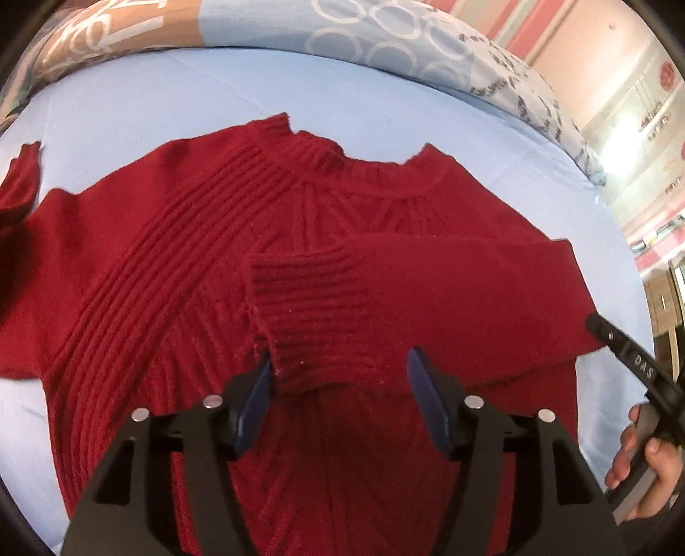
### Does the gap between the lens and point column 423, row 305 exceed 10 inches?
No.

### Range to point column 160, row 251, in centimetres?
Roughly 12.5 centimetres.

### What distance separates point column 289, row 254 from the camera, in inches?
Roughly 5.6 inches.

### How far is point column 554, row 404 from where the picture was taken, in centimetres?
Roughly 14.9 centimetres.

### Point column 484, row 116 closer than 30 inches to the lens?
Yes.

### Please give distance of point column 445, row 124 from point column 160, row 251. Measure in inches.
Roughly 14.6 inches.

